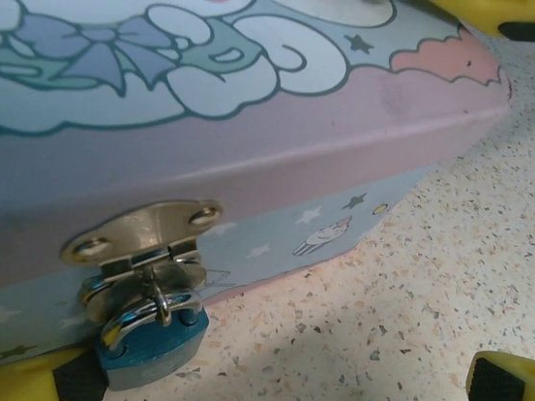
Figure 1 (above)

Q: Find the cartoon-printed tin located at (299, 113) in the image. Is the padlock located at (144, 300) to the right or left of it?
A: Left.
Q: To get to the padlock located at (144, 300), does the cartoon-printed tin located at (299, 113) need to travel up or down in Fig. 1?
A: Down.
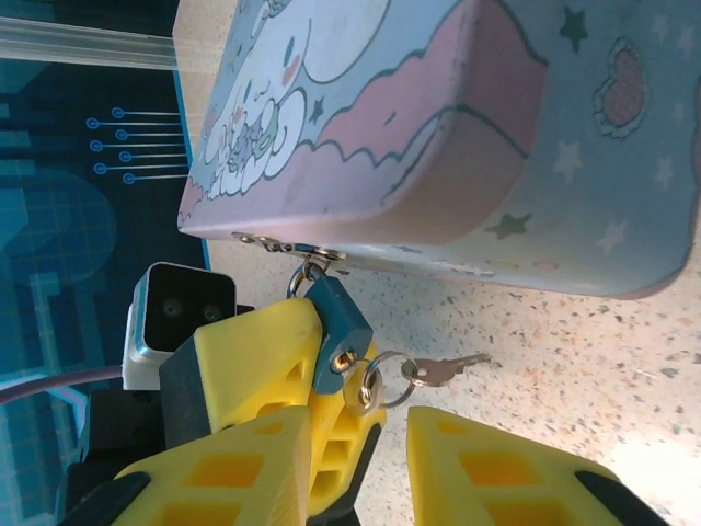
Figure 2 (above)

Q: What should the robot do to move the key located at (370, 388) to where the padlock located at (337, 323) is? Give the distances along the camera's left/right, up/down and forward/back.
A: 0.9 centimeters left / 2.0 centimeters up / 1.0 centimeters back.
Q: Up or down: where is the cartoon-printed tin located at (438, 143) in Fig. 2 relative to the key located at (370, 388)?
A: Up.
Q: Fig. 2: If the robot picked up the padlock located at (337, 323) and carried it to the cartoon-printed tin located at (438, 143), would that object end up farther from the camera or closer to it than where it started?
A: Closer.
